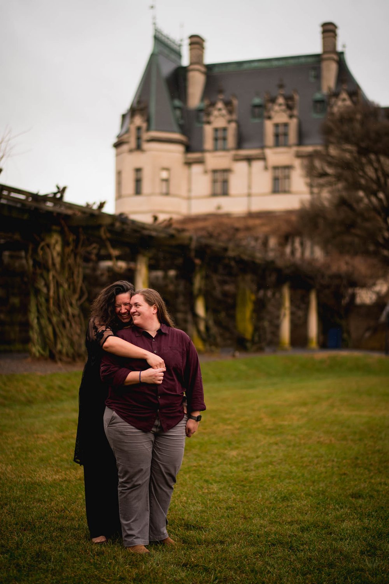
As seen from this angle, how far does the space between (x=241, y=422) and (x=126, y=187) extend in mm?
33080

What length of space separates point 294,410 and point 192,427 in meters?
7.16

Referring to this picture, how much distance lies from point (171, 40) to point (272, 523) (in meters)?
46.6

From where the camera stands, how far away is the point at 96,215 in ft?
45.9

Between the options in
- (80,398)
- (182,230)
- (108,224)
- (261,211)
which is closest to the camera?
(80,398)

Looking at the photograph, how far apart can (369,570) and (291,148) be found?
3808cm

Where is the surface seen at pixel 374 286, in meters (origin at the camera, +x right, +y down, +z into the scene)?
(9.96, -0.32, 34.59)

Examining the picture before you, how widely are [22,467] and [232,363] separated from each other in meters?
12.4

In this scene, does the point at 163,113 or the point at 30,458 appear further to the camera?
the point at 163,113

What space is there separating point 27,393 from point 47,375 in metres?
1.09

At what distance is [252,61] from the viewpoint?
4528cm

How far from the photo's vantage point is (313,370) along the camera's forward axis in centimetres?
2088

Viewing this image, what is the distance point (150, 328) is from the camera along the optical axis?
4.30m

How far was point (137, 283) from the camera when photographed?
17391 millimetres

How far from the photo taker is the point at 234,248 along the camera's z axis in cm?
1973

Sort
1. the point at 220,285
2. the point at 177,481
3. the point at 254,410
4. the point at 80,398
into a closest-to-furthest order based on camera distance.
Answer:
the point at 80,398 → the point at 177,481 → the point at 254,410 → the point at 220,285

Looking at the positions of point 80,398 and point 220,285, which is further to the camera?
point 220,285

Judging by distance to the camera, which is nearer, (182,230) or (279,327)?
(182,230)

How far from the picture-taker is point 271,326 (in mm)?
31312

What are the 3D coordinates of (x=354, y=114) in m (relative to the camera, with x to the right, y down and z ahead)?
(7.28, -8.05, 28.36)

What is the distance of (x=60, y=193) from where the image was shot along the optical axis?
14.2 meters

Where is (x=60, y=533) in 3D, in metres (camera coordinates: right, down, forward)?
(-1.00, 1.79, 4.63)

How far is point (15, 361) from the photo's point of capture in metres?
14.3
